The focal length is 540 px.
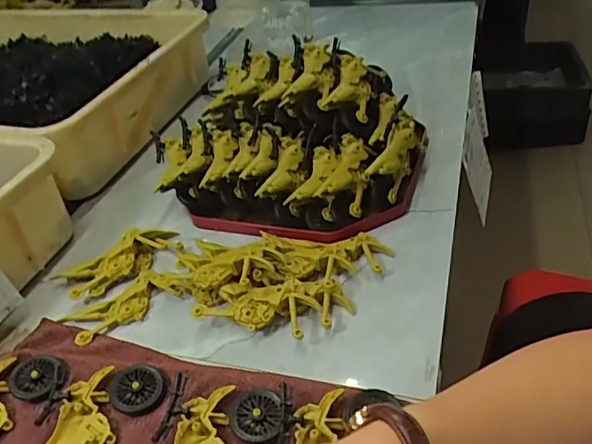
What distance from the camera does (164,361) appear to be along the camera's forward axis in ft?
1.350

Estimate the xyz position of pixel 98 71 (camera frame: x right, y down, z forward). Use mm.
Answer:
(-258, -197, 709)

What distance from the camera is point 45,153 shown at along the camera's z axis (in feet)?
1.590

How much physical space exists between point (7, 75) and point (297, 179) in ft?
1.411

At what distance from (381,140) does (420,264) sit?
13.6 centimetres

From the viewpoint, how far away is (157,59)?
2.082 ft

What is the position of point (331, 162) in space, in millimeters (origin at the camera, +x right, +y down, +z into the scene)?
(35, -58, 535)

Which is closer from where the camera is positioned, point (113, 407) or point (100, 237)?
point (113, 407)

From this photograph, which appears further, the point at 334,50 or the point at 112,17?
the point at 112,17

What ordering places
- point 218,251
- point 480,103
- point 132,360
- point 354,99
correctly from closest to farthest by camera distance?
point 132,360
point 218,251
point 354,99
point 480,103

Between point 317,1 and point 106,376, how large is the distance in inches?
32.43

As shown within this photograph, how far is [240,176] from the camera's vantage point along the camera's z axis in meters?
0.519

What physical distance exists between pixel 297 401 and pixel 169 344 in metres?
0.119

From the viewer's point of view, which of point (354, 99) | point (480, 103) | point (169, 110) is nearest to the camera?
point (354, 99)

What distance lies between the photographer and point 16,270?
48.0cm

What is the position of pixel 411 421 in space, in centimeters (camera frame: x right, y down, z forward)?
(5.4, 9.4, 25.6)

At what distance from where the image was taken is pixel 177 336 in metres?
0.437

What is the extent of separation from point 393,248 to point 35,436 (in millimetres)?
315

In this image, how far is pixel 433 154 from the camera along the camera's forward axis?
23.03 inches

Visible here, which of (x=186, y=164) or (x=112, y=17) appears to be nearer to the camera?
(x=186, y=164)

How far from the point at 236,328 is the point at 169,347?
55 mm

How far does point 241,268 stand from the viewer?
438 millimetres

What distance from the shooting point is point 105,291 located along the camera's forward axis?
18.85 inches
